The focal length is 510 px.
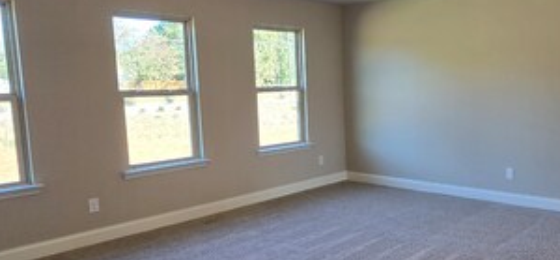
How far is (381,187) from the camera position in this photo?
240 inches

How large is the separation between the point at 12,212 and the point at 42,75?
1.04 m

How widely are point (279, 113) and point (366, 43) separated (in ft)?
4.56

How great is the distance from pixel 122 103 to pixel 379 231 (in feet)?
8.14

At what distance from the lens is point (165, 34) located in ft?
16.6

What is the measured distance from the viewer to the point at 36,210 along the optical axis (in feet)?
14.4

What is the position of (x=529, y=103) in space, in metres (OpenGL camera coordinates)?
(2.49, 0.27, -4.68)

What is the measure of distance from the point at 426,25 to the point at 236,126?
236 cm

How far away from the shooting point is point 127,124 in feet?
16.0

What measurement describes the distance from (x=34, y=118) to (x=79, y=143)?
37 cm

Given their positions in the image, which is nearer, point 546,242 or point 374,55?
point 546,242

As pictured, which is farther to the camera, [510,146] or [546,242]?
[510,146]

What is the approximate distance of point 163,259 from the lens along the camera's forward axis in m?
4.10

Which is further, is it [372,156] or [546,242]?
[372,156]

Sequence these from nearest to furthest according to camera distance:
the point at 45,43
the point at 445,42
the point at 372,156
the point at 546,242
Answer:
the point at 546,242, the point at 45,43, the point at 445,42, the point at 372,156

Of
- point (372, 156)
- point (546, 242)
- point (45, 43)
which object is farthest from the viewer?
point (372, 156)

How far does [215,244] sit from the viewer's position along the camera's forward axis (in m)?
4.35

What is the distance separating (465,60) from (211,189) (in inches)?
117

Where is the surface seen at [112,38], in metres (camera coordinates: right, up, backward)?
(-1.33, 0.76, -4.70)

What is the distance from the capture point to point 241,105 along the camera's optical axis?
18.3 feet

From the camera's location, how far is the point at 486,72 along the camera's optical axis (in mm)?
5014

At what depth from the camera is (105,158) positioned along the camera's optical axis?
186 inches

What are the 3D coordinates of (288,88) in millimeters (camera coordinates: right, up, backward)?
(137, 474, -6021)
